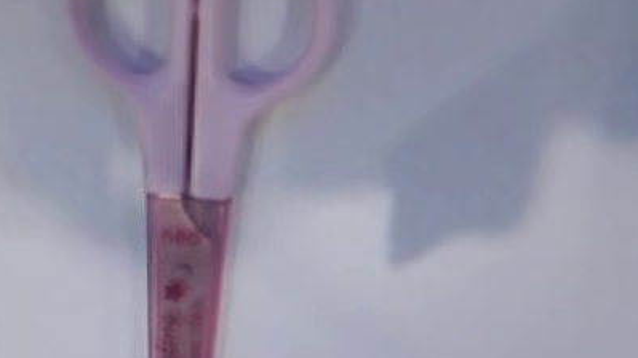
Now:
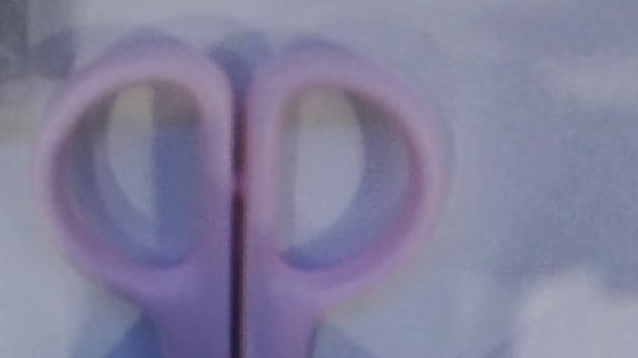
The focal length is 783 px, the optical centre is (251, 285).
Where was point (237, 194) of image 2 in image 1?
[194, 18]
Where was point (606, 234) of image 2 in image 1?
[462, 77]
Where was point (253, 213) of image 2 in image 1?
[204, 32]
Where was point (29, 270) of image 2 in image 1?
[55, 73]
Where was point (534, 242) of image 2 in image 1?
[410, 79]
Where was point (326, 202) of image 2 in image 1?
[260, 35]
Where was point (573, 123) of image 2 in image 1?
out of view
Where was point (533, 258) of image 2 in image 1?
[409, 92]
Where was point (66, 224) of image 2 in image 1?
[79, 32]
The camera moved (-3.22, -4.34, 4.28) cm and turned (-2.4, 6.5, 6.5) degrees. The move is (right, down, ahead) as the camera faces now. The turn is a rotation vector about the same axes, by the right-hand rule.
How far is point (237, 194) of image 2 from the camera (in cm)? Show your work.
Same point in image 1: (194, 18)
Lens distortion: small
Corrected for the turn = (194, 18) rotated by (2.4, -6.5, -6.5) degrees = (69, -10)
Disparity in y = -10 − 194 = -204 px
Pixels from centre = -10 − 285 = -295 px
Depth = (focal length × move down − pixels from centre × move ahead) / disparity = (783 × (-4.34) − (-295) × 4.28) / (-204) = (-3398.22 − (-1262.6)) / (-204) = -2135.62 / (-204) = 10.5 cm
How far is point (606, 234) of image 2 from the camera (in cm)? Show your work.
Same point in image 1: (462, 77)
Lens distortion: small
Corrected for the turn = (462, 77) rotated by (2.4, -6.5, -6.5) degrees = (345, 29)
Disparity in x = 345 − 606 = -261 px
Pixels from centre = 345 − 251 = 94 px
Depth = (focal length × move right − pixels from centre × move ahead) / disparity = (783 × (-3.22) − 94 × 4.28) / (-261) = (-2521.26 − 402.32) / (-261) = -2923.58 / (-261) = 11.2 cm
